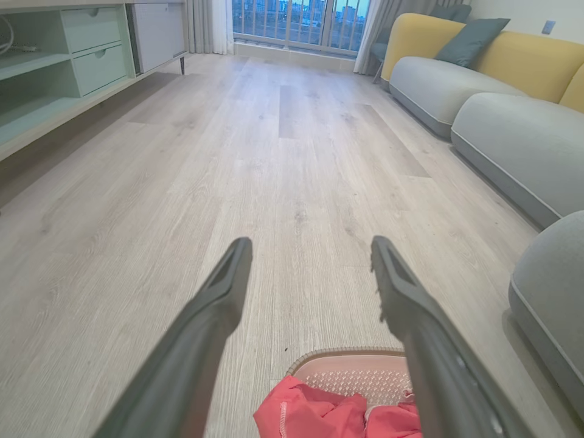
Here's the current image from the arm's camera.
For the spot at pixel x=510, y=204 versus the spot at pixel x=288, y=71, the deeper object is the spot at pixel x=288, y=71.
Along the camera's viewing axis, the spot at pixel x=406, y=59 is 2.47 m out.
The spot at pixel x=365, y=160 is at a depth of 1.48 m.
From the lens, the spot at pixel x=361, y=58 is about 3.53 m away.
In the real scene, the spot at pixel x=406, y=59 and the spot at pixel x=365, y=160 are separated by 1.61 m, point to point.
